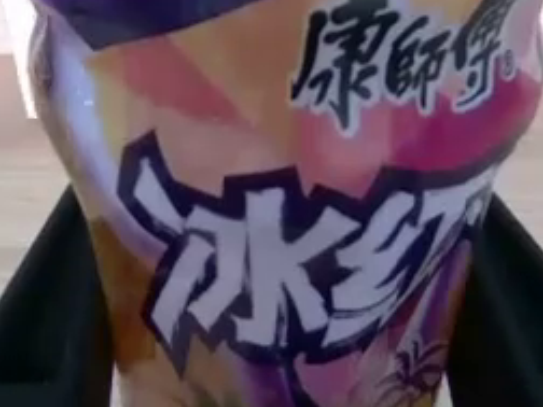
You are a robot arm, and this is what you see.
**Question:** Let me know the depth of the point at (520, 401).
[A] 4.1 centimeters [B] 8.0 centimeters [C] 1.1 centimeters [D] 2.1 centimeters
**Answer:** [B] 8.0 centimeters

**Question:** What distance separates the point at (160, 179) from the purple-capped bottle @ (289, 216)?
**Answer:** 1.4 centimeters

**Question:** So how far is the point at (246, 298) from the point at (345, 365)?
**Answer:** 1.7 centimeters

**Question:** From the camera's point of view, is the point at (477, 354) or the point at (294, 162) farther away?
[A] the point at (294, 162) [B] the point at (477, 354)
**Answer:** [B] the point at (477, 354)

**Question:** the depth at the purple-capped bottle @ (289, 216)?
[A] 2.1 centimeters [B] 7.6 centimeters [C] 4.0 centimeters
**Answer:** [B] 7.6 centimeters

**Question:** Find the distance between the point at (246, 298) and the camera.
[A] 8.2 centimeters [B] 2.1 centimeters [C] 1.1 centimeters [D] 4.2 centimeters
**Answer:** [A] 8.2 centimeters

